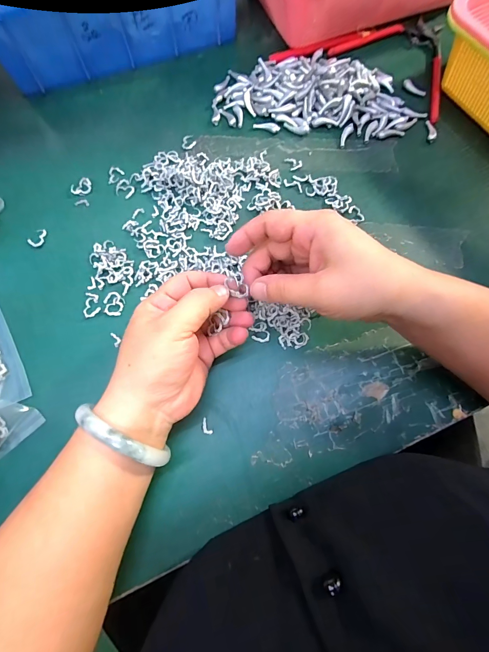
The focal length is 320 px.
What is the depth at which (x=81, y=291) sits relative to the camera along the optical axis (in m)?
0.298

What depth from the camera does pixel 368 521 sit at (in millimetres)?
176

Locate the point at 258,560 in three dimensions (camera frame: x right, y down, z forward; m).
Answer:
(0.008, 0.130, 0.174)

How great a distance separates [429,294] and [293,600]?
0.600 ft

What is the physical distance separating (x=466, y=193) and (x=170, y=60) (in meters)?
0.376

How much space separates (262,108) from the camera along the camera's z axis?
0.363m

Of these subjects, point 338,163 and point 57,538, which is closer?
point 57,538

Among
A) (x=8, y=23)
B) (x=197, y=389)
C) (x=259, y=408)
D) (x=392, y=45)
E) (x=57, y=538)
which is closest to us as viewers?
(x=57, y=538)

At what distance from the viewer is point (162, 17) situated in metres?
0.363

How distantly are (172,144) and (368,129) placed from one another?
21.6 centimetres

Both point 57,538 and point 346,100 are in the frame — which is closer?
point 57,538

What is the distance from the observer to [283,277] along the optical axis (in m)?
0.217

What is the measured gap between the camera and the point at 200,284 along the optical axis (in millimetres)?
237

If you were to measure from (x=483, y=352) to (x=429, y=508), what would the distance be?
0.104 m

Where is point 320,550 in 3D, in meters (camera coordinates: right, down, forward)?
(0.041, 0.120, 0.168)

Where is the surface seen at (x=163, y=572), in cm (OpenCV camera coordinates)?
(-5.7, 17.5, 22.4)

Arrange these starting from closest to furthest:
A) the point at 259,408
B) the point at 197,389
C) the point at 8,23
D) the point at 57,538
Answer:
1. the point at 57,538
2. the point at 197,389
3. the point at 259,408
4. the point at 8,23

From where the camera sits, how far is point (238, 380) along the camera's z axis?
270mm

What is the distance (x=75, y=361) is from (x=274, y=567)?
0.220 m

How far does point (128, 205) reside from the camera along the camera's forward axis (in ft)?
1.088

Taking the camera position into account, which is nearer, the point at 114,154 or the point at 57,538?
the point at 57,538

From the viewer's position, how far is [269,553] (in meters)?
0.176

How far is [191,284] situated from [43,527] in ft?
0.560
